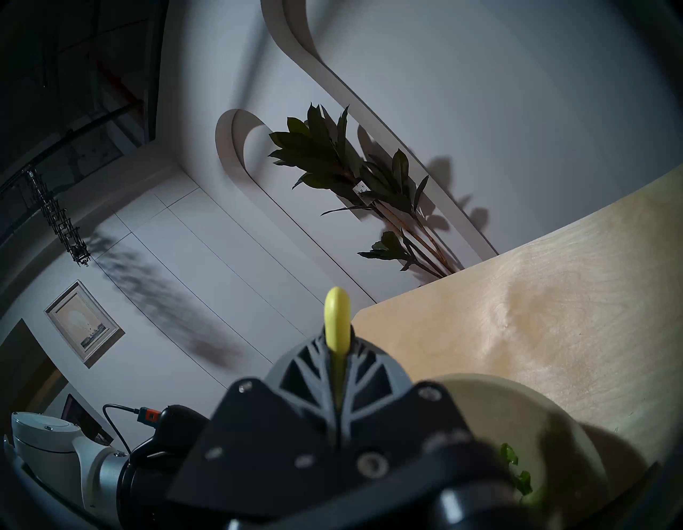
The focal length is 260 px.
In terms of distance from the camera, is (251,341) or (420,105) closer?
(420,105)

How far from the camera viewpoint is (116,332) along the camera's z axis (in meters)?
1.79

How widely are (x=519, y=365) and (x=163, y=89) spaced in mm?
2905

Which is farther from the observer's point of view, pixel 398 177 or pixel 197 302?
pixel 197 302

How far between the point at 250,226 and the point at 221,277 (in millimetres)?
586

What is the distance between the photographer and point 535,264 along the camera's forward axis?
0.33 m

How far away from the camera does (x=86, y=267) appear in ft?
5.91

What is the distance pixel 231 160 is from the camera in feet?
7.38

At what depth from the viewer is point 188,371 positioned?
6.441 feet

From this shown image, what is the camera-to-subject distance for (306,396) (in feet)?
0.26

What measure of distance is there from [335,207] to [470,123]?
110.3 centimetres

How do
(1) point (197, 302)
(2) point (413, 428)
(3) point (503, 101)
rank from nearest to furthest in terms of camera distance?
(2) point (413, 428) < (3) point (503, 101) < (1) point (197, 302)

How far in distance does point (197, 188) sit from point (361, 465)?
296.1 cm

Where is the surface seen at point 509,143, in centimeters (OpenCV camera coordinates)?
(85.4, -59.7, 116.8)

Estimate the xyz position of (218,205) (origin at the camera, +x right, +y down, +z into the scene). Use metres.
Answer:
(-1.213, -0.593, 2.574)

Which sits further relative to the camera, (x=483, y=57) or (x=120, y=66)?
(x=120, y=66)

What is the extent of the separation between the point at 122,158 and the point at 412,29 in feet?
8.99

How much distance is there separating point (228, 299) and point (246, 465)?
2.47m

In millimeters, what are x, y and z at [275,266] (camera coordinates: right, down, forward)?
(-638, 23, 2644)

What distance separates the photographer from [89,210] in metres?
1.93

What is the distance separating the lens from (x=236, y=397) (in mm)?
75

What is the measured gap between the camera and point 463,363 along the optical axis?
0.31 meters

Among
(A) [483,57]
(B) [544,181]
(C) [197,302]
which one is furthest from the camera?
(C) [197,302]
